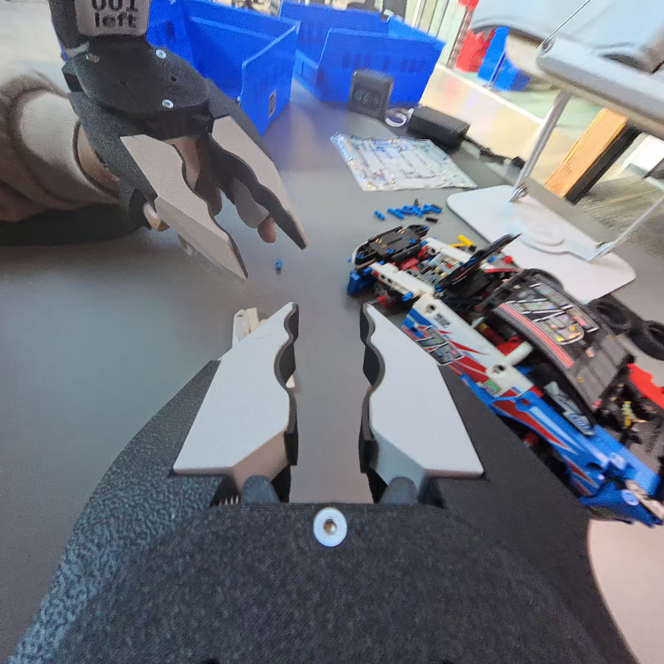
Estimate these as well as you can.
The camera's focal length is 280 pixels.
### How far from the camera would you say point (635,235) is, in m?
1.91 m

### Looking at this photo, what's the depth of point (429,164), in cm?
47 cm

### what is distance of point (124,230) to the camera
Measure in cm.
27 cm

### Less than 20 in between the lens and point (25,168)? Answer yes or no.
Yes

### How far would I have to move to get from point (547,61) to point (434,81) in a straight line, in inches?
176 in

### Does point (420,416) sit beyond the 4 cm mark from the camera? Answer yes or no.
Yes

